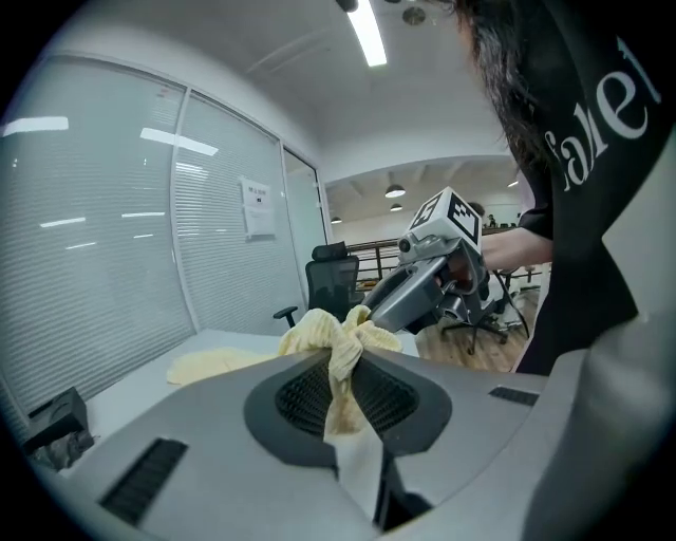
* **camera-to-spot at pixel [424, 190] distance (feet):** 12.0
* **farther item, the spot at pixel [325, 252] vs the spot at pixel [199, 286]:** spot at pixel [325, 252]
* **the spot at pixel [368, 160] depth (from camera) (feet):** 6.9
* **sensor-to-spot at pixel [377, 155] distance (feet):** 6.7
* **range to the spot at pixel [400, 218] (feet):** 13.3
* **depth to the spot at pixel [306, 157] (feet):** 6.4
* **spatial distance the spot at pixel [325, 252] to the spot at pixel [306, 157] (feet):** 5.0
